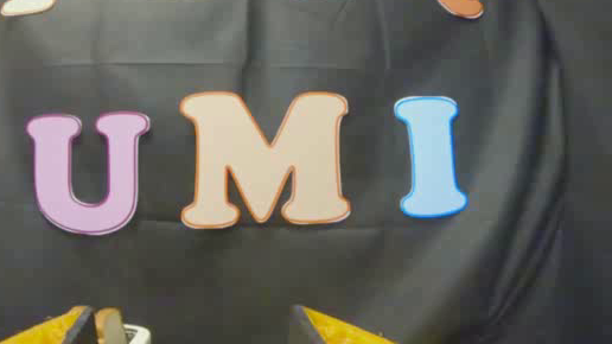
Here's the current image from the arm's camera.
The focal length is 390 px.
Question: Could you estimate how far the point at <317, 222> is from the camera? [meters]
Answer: Its depth is about 0.813 meters.

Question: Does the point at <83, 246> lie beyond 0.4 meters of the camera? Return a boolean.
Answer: True

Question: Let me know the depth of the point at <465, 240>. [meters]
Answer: The depth is 0.842 meters.

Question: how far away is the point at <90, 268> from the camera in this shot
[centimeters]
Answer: I'd estimate 72.7 centimeters.

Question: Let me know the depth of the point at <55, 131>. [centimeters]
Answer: Around 75.2 centimeters.

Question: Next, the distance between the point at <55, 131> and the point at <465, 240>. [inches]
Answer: The distance is about 39.2 inches.

